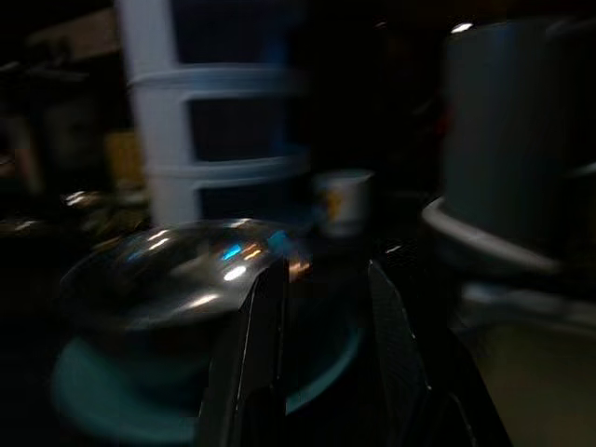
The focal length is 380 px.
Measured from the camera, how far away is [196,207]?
0.453 meters

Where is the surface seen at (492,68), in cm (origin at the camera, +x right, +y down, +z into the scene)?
(18.5, -14.0, 35.1)

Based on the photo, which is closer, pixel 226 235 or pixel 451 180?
pixel 226 235

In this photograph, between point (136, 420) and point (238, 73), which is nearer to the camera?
point (136, 420)

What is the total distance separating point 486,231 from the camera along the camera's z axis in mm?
382

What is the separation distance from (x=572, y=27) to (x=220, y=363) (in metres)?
0.398

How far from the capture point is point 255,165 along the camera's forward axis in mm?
457

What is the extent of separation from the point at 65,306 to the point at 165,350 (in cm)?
6.7

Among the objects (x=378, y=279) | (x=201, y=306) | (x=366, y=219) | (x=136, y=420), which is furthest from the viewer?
(x=366, y=219)

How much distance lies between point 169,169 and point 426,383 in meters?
0.439

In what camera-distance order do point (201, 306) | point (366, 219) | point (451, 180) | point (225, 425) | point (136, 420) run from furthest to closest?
point (366, 219) > point (451, 180) > point (201, 306) > point (136, 420) > point (225, 425)

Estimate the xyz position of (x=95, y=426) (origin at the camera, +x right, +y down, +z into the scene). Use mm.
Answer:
(-104, 109, 194)

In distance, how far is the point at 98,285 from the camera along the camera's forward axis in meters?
0.256

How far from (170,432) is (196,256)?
141mm

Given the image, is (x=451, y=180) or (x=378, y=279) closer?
(x=378, y=279)

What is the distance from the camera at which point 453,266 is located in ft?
1.385

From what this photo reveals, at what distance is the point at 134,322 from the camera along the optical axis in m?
0.191

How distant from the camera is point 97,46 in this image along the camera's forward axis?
0.821 meters

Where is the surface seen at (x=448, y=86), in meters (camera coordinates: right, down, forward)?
(0.160, -0.137, 0.391)

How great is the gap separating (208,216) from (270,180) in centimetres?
9.0

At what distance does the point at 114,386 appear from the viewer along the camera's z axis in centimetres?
23.2

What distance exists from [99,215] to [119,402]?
1.279 ft

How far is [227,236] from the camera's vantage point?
311 millimetres
